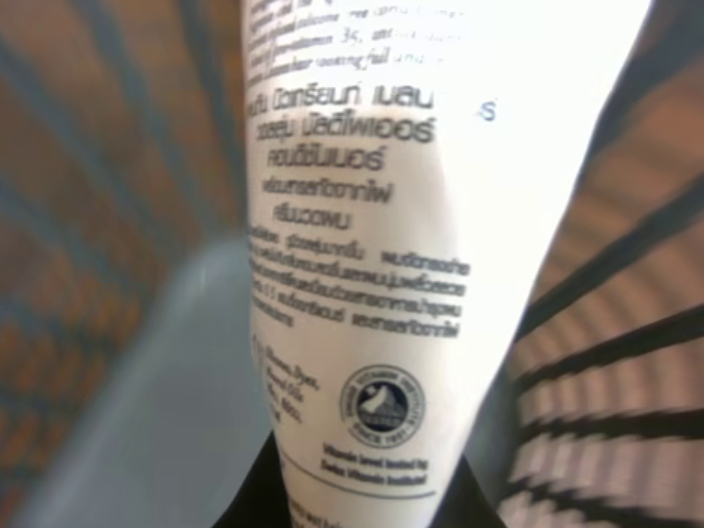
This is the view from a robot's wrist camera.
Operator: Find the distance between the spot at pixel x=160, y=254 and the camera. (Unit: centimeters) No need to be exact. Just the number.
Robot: 30
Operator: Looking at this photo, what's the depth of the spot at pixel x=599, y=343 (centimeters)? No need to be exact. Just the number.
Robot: 20
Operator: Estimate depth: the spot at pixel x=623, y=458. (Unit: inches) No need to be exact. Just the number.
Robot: 7
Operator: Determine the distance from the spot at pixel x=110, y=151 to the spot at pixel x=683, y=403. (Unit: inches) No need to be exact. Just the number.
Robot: 10
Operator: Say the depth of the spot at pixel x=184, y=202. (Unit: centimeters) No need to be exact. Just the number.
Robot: 28
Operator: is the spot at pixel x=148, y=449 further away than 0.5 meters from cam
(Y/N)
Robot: N.
